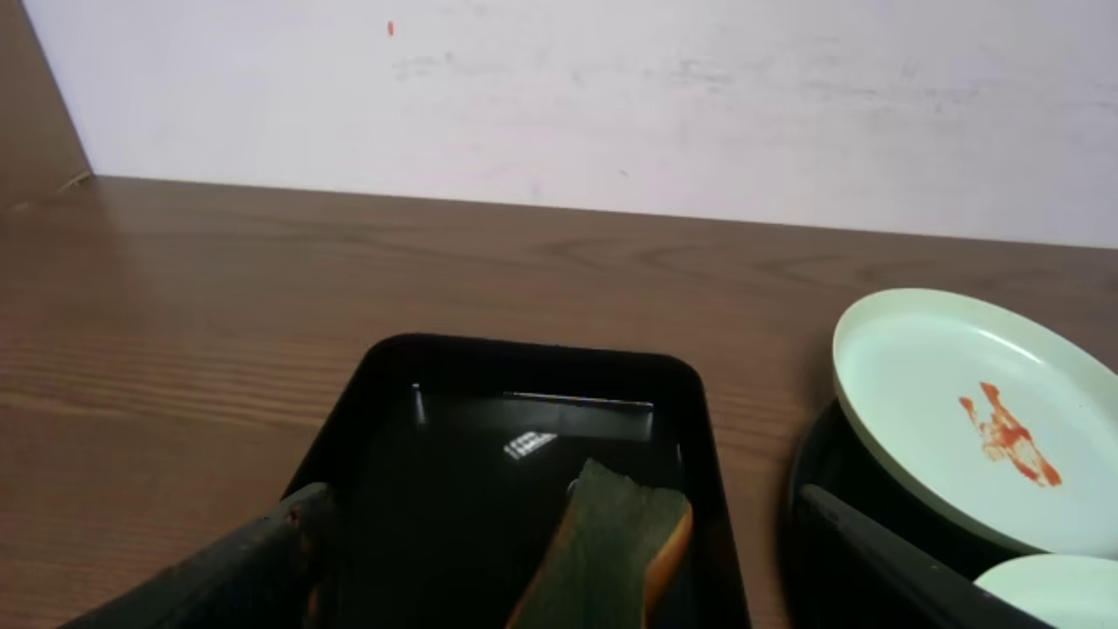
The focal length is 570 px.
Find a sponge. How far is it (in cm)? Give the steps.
Pixel: (610, 542)
Opposite edges: (552, 540), (654, 589)
Size in pixels = sqrt((654 - 552)^2 + (589 - 540)^2) = 113 px
Real size: about 4.8 cm
Depth = focal length * real size / size in pixels = 570 * 4.8 / 113 = 24.2 cm
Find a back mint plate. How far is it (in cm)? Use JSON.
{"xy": [979, 420], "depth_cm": 33.1}
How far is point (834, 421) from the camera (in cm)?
32.9
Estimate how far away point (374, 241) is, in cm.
53.0
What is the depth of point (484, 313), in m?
0.436
